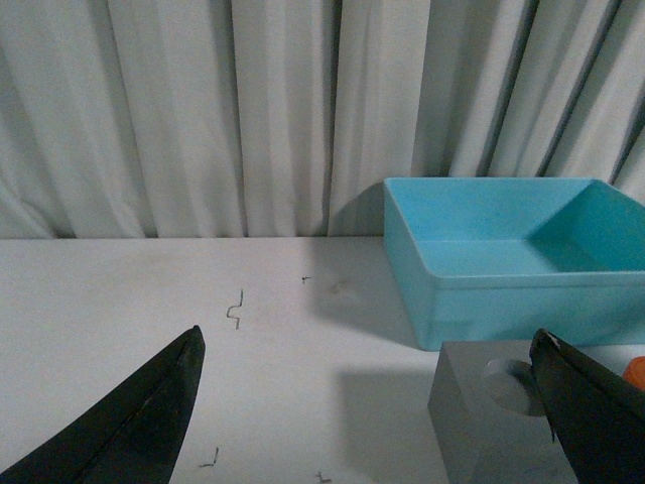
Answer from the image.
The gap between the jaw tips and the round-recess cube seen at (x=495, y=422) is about 20.4 centimeters.
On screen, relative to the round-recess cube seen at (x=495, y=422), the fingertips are higher.
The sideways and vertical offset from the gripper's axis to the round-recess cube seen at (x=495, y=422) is 10.2 centimeters to the right and 15.4 centimeters down.
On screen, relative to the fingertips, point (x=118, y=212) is higher.
